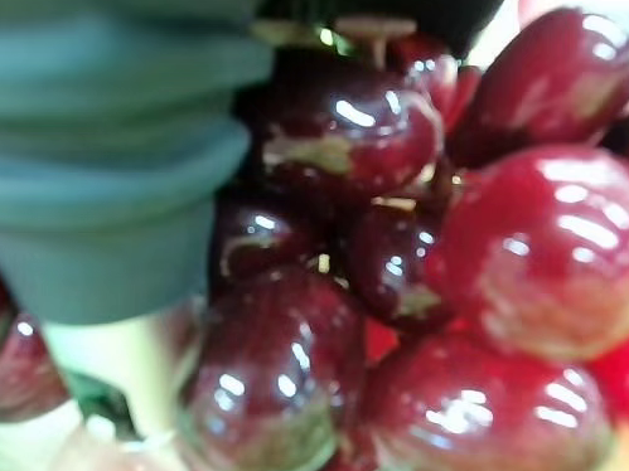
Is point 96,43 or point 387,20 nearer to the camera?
point 96,43

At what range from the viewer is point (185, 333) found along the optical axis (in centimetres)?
6.5

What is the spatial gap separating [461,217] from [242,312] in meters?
0.04

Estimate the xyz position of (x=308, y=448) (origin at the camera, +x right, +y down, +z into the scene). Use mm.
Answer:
(-1, 36, 65)

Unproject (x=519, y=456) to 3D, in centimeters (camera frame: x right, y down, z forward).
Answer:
(3.1, 3.3, 6.0)

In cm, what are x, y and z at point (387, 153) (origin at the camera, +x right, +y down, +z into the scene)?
(1.2, -1.4, 6.7)

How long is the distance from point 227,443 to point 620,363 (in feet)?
0.21

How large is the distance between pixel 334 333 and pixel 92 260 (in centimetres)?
3.9

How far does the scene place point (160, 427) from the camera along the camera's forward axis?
6.8cm

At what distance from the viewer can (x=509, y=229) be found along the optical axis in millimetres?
58

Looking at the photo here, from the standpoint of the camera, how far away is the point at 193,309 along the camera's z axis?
6.5cm

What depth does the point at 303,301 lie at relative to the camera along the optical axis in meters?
0.07

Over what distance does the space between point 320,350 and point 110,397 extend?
35 mm

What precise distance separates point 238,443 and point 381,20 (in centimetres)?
8.1

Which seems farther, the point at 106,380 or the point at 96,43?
the point at 106,380

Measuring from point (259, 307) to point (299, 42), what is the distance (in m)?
0.05

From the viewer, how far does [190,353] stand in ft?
0.22

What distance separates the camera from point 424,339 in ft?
0.23

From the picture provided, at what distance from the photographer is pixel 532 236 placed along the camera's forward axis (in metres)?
0.06

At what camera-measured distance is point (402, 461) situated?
0.07 m

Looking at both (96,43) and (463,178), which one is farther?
(463,178)
